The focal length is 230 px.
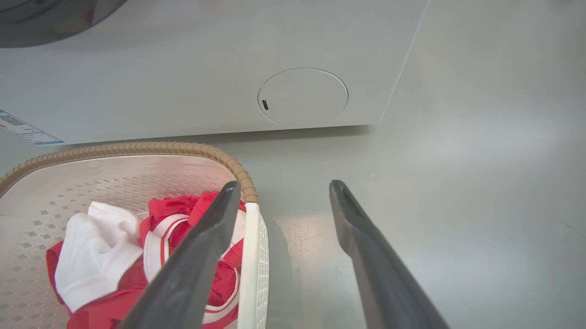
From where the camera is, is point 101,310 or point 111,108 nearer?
point 101,310

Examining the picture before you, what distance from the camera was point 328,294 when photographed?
283mm

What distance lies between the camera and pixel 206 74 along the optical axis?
0.789ft

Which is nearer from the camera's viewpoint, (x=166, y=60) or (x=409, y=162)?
(x=166, y=60)

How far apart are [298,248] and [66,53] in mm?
335

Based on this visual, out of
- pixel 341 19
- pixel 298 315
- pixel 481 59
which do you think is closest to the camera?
pixel 341 19

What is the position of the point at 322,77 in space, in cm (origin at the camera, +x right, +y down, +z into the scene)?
(3.2, -11.5, 24.8)

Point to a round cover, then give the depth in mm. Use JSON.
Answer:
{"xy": [303, 96], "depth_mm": 272}

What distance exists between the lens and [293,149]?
375 millimetres

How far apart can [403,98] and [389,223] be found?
22.3 cm

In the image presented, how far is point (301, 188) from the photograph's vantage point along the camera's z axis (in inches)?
13.59

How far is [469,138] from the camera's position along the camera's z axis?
34.5 cm

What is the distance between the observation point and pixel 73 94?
260 mm

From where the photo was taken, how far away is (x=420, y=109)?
1.232 feet

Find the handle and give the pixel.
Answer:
[234, 166]

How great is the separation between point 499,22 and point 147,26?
64.1 cm

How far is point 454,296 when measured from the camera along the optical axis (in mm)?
264

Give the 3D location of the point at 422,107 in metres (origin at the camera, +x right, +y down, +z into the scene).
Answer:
(0.219, -0.127, 0.377)

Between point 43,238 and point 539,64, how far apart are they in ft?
2.656
